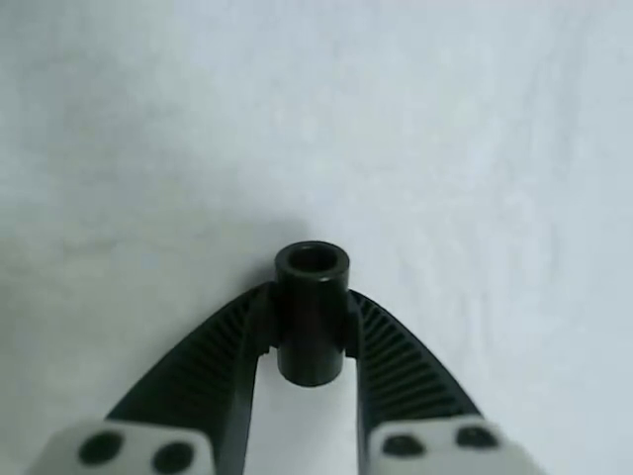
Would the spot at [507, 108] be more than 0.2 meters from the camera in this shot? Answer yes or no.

no

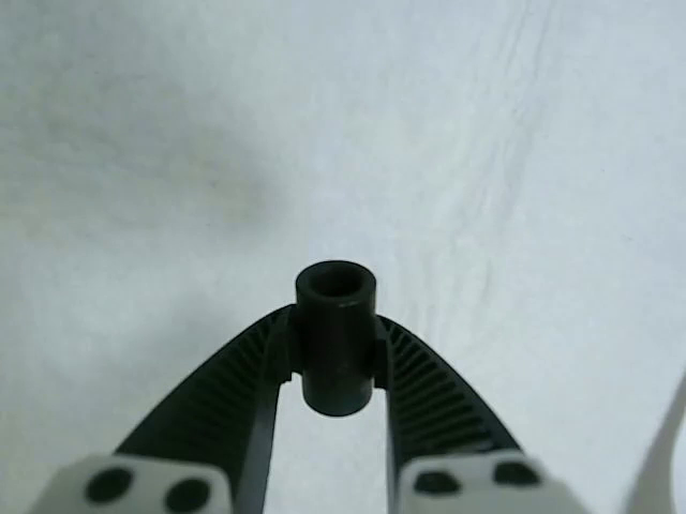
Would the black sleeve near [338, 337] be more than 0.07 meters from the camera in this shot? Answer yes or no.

yes

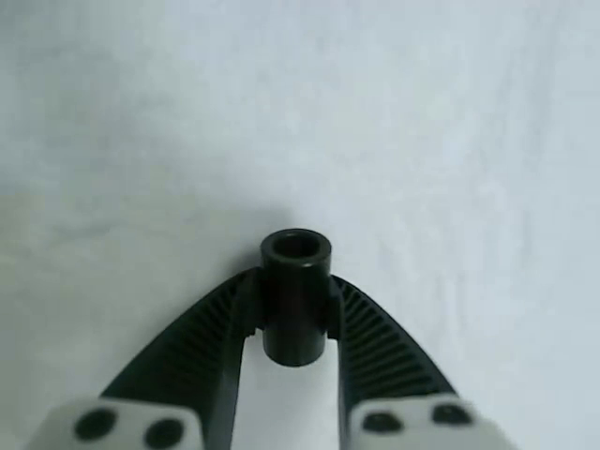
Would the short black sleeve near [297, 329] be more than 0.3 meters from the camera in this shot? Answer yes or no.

no

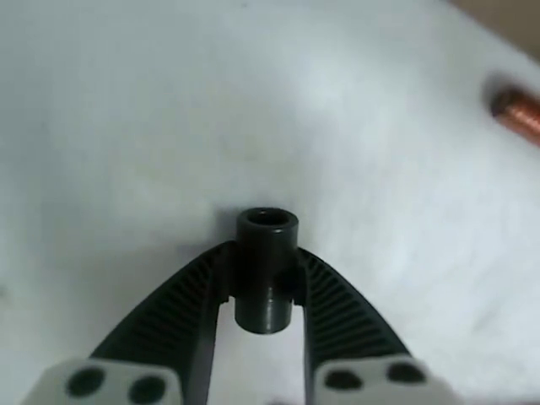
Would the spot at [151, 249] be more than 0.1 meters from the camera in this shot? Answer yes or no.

yes

